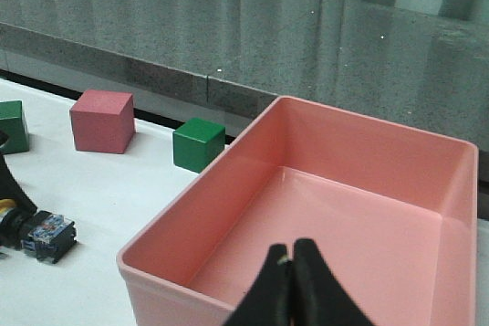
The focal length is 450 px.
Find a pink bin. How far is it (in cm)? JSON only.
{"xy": [379, 191], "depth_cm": 56.3}
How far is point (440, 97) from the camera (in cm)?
64.0
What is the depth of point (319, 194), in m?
0.55
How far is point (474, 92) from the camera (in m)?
0.67
